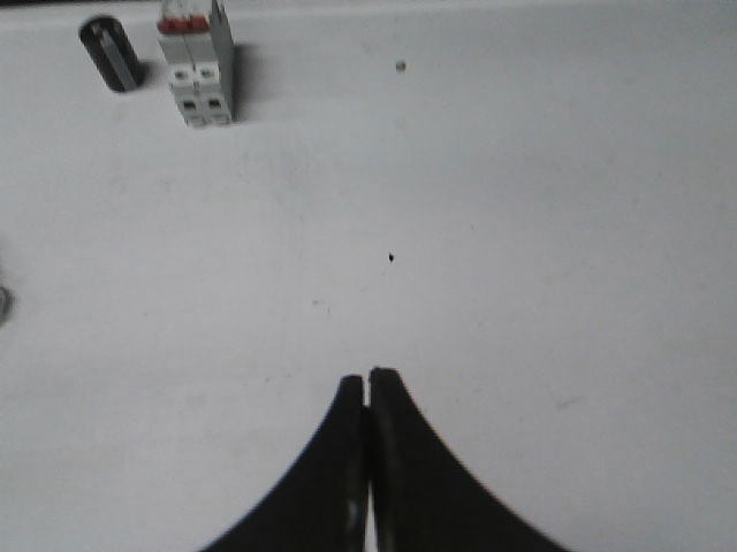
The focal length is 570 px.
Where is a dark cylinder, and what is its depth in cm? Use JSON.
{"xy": [104, 37], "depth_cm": 39.4}
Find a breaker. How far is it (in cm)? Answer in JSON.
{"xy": [196, 39], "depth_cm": 37.2}
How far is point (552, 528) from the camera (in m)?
0.300
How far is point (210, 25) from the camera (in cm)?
37.3
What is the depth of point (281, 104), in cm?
43.2
